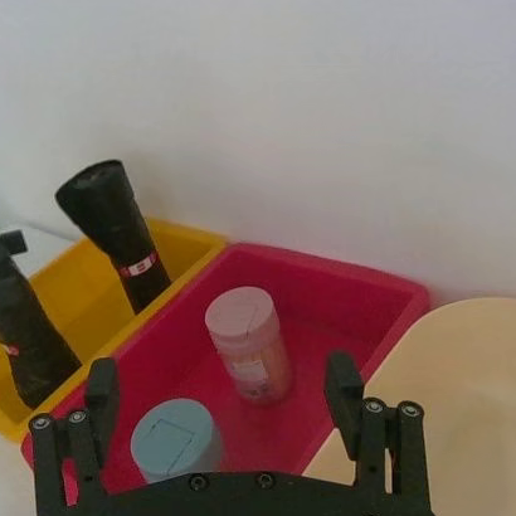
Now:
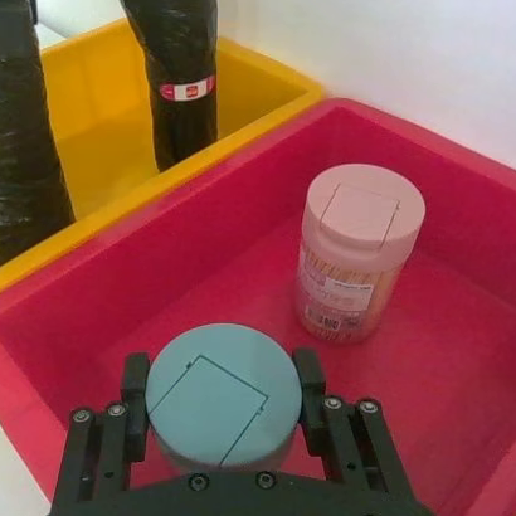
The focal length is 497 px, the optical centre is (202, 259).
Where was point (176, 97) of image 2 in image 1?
[132, 273]
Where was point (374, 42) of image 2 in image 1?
[240, 206]
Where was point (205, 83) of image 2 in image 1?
[149, 259]
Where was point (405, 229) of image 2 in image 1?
[260, 320]
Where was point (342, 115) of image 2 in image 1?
[238, 254]
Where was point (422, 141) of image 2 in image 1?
[286, 258]
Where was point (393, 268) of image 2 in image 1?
[267, 346]
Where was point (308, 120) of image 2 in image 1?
[216, 264]
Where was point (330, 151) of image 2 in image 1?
[242, 277]
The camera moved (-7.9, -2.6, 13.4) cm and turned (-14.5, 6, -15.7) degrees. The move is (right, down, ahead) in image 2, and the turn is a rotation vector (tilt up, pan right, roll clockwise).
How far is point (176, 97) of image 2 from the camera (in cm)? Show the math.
Same point in image 1: (132, 273)
Lens distortion: small
Corrected for the turn = (132, 273) rotated by (14.5, -6, 15.7) degrees = (92, 118)
Disparity in x = 92 − 176 = -84 px
Pixels from centre = 92 − 202 = -110 px
Depth = (focal length × move right − pixels from centre × move ahead) ÷ disparity = (497 × (-7.9) − (-110) × 13.4) ÷ (-84) = (-3926.3 − (-1474)) ÷ (-84) = -2452.3 ÷ (-84) = 29.2 cm
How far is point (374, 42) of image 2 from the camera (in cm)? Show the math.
Same point in image 1: (240, 206)
Lens distortion: small
Corrected for the turn = (240, 206) rotated by (14.5, -6, 15.7) degrees = (220, 80)
Disparity in x = 220 − 374 = -154 px
Pixels from centre = 220 − 202 = 18 px
Depth = (focal length × move right − pixels from centre × move ahead) ÷ disparity = (497 × (-7.9) − 18 × 13.4) ÷ (-154) = (-3926.3 − 241.2) ÷ (-154) = -4167.5 ÷ (-154) = 27.1 cm
